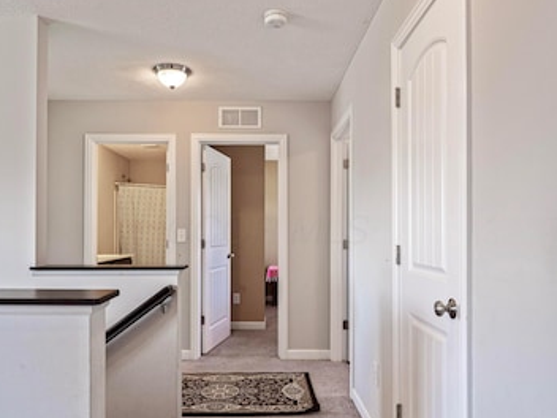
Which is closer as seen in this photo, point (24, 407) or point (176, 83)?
point (24, 407)

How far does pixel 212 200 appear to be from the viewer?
4673 mm

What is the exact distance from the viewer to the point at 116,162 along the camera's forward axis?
6.73 meters

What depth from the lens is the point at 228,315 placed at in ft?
17.0

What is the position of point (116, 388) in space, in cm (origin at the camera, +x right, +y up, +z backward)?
(-86, -96, -250)

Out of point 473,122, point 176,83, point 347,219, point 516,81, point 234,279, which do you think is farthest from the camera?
point 234,279

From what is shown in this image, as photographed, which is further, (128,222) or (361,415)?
(128,222)

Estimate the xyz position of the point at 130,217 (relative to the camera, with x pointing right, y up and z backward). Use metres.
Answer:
(-2.08, -0.13, -6.70)

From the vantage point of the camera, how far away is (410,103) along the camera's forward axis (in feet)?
6.84

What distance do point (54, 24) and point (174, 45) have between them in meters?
0.72

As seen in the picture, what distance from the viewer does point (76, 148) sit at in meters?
4.38

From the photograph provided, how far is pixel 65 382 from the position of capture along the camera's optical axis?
4.40 feet

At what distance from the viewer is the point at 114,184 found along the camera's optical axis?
21.8 ft

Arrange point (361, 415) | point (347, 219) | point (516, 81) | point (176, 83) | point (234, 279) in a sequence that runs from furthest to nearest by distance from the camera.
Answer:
point (234, 279), point (347, 219), point (176, 83), point (361, 415), point (516, 81)

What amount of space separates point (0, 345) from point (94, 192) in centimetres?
322

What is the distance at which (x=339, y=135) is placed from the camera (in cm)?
416

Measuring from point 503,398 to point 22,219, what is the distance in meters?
2.51

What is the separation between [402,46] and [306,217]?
7.85 feet

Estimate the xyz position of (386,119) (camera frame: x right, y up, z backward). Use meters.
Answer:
(0.55, 0.45, -2.47)

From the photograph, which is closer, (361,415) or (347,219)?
(361,415)

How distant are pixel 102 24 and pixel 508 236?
102 inches

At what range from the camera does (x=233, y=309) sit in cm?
586

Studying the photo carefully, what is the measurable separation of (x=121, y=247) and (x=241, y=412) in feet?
14.1
